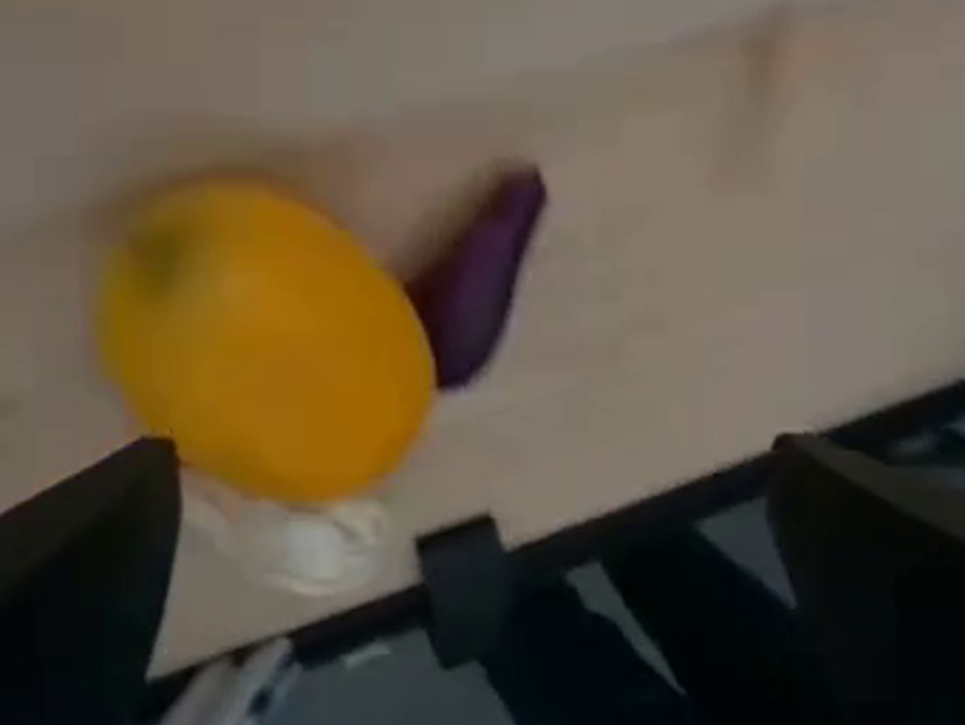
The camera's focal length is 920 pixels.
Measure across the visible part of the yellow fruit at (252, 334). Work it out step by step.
Physical span ~ 7.3 cm
Endpoints: (133, 225), (396, 466)
Span in pixels = sqrt((396 - 133)**2 + (466 - 225)**2) = 357 px
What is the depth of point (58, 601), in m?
0.075
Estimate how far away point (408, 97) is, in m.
0.209
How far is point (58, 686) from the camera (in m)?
0.076
